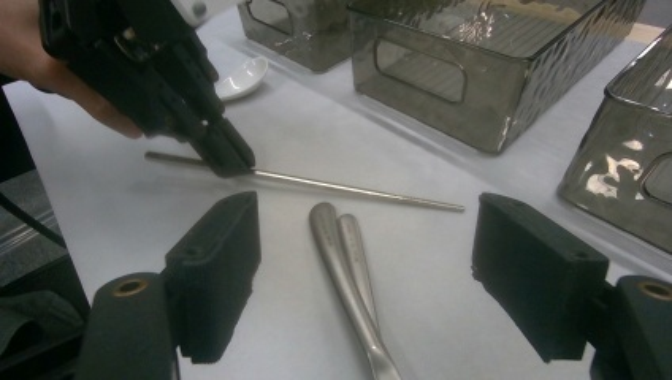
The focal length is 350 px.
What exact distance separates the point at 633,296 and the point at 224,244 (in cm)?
7.8

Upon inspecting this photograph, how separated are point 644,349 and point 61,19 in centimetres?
22.7

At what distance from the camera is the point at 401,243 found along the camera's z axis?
21.3 cm

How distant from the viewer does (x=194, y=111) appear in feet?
0.762

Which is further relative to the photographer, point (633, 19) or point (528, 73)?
point (633, 19)

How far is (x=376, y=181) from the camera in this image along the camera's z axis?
0.250m

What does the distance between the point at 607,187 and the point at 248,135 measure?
10.17 inches

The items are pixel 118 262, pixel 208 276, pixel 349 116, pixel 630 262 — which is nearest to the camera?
pixel 208 276

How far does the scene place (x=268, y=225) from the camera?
232mm

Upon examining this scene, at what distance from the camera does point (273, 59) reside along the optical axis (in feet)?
1.277

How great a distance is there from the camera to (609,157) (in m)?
0.182

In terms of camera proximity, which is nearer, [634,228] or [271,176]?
[634,228]

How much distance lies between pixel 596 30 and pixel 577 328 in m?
0.284

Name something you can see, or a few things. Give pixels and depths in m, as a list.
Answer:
- thin metal rod [357,190]: 0.244 m
- small white spoon [241,76]: 0.359 m

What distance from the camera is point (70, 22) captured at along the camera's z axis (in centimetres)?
15.5

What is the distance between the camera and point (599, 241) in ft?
0.654

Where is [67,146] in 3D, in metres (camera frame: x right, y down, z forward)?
(-0.248, -0.040, 0.316)

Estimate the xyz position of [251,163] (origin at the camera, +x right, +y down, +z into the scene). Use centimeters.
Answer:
(-6.1, -1.9, 24.9)
